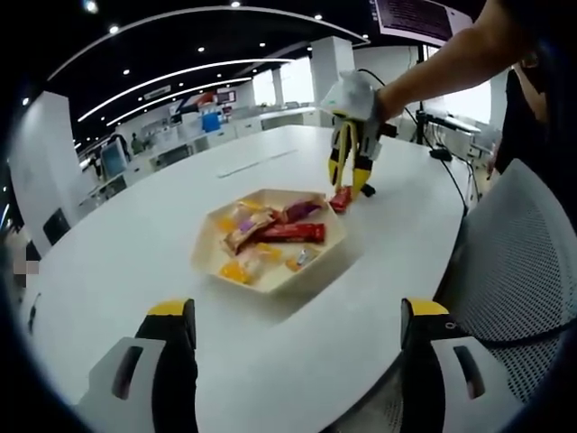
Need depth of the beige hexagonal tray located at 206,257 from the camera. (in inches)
9.4 in
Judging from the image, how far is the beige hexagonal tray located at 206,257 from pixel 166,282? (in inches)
3.3 in
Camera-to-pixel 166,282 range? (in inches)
8.9 in
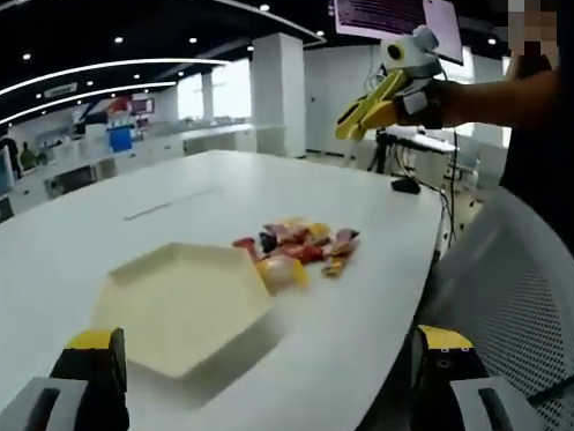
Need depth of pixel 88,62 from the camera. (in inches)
117.9 in
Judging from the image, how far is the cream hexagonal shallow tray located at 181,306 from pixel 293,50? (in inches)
192.7 in
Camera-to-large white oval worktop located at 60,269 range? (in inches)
11.3 in
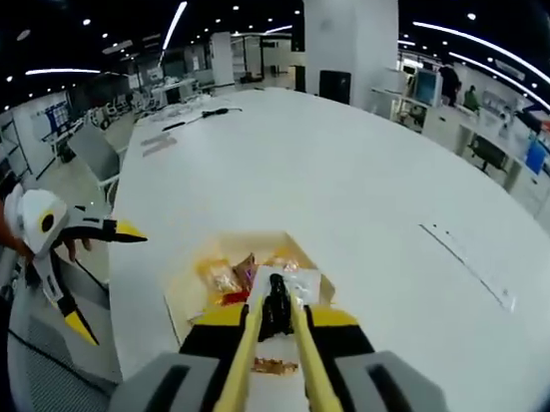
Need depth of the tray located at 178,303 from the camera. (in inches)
9.2 in
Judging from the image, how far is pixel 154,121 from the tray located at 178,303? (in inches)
49.4 in
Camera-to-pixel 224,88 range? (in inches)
187.0 in
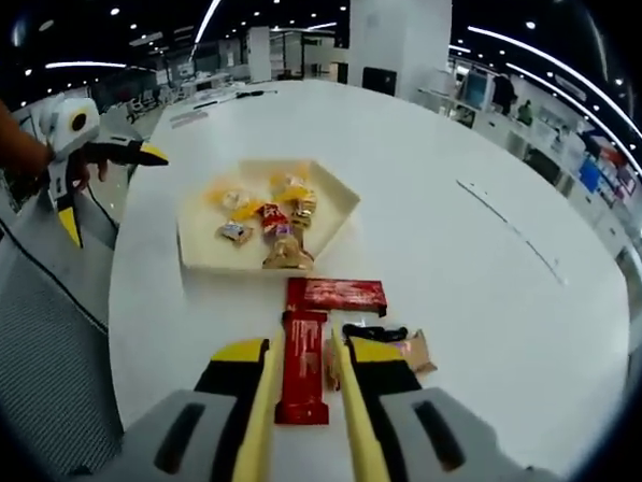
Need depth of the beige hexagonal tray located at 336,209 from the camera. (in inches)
10.7 in
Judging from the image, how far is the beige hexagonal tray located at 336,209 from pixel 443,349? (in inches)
7.7 in
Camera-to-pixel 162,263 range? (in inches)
8.5 in
